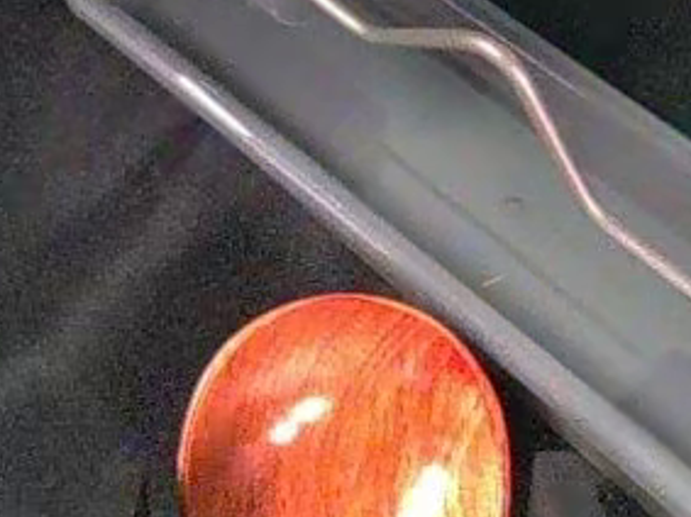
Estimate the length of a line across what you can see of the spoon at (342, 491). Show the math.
Real size ≈ 5.9 cm
Edge pixels: (185, 499), (509, 483)
Apparent size = √((509 - 185)² + (499 - 483)²) = 324 px
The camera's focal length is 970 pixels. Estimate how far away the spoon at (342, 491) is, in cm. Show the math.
Depth = focal length × real size / apparent size = 970 × 5.9 / 324 = 17.7 cm
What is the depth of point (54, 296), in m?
0.215
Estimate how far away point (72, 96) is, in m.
0.240
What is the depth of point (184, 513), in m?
0.177
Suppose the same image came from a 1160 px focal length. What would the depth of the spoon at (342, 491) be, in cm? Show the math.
Depth = focal length × real size / apparent size = 1160 × 5.9 / 324 = 21.1 cm
